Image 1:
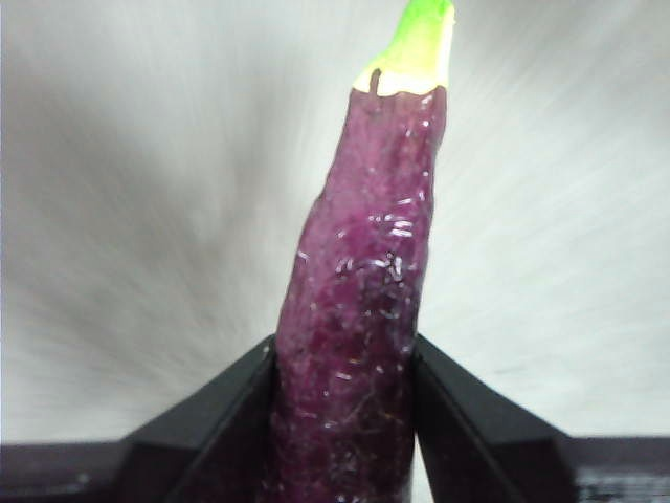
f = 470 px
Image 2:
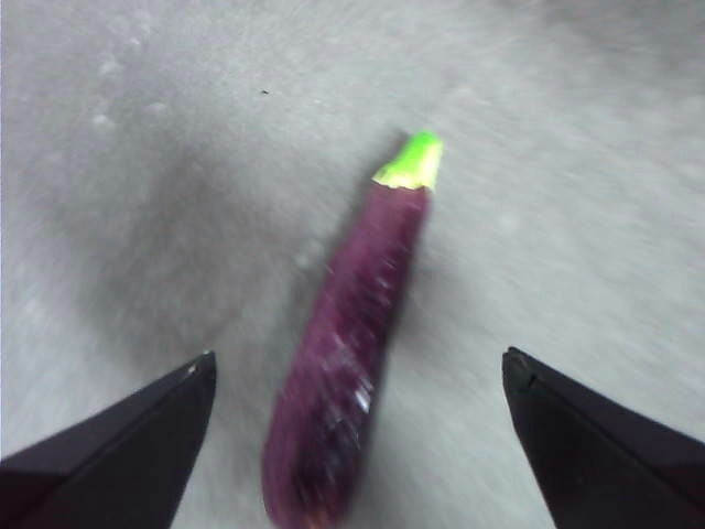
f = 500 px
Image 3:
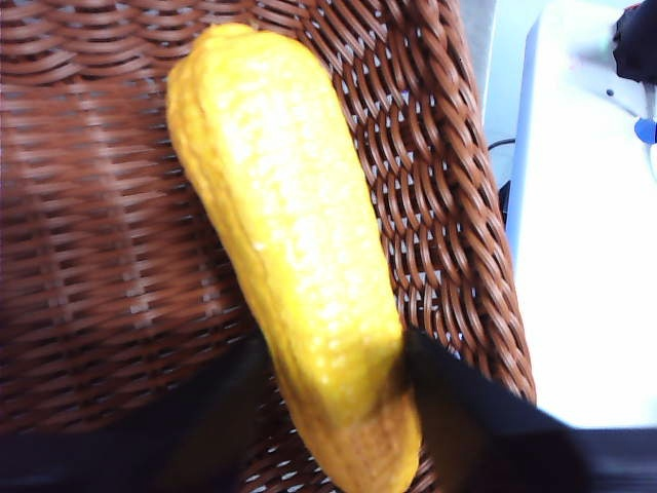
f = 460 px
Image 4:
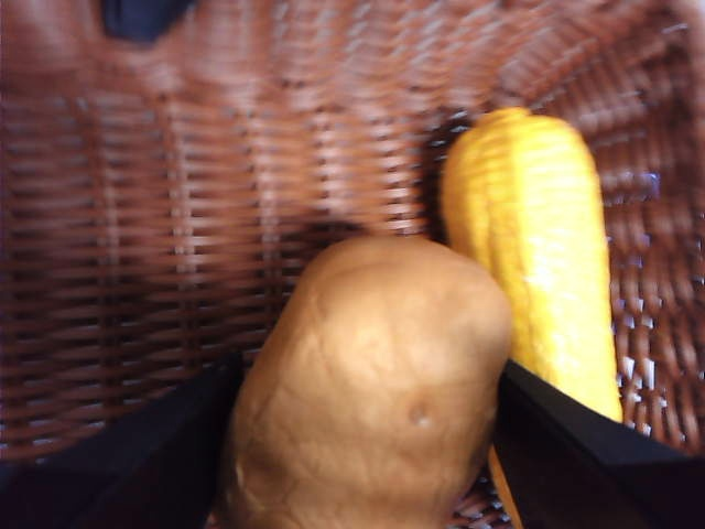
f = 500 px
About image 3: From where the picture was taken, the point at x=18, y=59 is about 15.5 centimetres away.
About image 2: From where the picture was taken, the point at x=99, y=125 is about 27.9 centimetres away.
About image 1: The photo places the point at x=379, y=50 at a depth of 25.5 centimetres.
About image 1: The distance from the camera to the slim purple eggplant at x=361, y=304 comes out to 9.6 centimetres.
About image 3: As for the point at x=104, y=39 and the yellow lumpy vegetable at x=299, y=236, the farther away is the point at x=104, y=39.
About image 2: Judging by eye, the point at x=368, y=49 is 27.0 centimetres from the camera.
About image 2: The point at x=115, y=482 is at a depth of 8.7 centimetres.
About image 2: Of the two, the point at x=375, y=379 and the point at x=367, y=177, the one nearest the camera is the point at x=375, y=379.
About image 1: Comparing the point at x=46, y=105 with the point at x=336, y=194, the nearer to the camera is the point at x=336, y=194.
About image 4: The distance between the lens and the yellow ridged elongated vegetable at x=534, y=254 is 15.4 centimetres.
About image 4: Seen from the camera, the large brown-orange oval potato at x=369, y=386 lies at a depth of 8.9 centimetres.
